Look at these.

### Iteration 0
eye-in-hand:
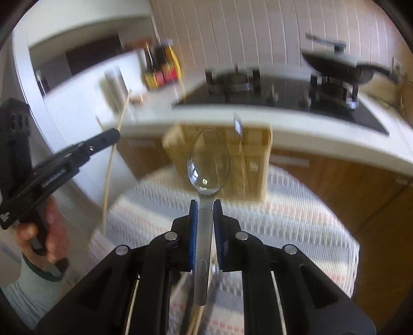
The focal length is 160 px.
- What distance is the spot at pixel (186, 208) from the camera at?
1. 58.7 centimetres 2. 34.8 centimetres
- 2

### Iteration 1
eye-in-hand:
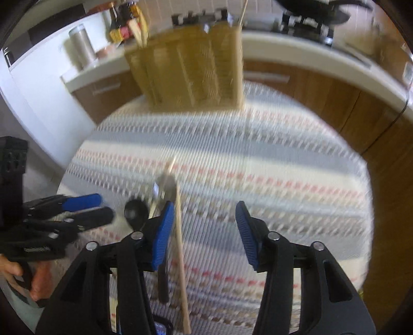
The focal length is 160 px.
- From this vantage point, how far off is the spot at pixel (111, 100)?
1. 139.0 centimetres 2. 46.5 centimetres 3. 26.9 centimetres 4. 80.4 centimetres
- 2
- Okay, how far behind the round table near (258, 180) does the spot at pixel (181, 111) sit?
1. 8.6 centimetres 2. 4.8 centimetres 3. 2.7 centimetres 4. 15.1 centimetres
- 1
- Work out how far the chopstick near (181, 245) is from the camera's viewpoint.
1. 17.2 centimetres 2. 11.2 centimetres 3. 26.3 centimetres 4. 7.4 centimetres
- 1
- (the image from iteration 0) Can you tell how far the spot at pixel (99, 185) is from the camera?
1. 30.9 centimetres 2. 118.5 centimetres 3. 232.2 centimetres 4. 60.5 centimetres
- 4
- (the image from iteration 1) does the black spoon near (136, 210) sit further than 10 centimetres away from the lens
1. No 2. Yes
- 2
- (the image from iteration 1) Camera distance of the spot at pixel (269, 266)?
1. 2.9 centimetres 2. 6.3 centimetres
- 2
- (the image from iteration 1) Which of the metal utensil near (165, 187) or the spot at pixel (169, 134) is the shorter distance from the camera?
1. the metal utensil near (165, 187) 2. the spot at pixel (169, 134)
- 1
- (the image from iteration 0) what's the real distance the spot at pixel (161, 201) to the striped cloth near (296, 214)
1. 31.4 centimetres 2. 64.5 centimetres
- 1
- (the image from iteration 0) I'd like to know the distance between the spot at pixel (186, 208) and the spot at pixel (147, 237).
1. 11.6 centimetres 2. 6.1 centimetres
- 1
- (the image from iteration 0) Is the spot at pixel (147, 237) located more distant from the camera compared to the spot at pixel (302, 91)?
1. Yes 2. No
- 2
